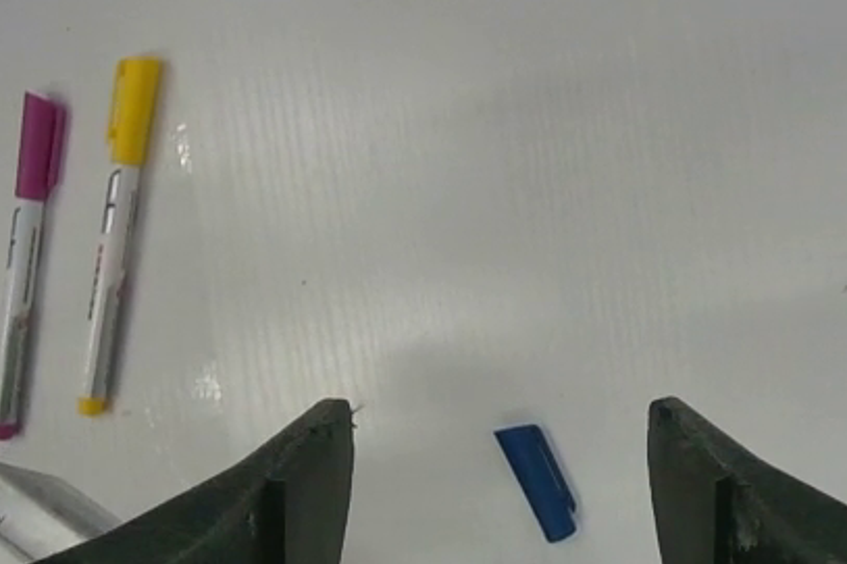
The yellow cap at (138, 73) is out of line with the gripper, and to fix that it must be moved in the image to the right.
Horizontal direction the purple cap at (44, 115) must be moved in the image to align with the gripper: right.
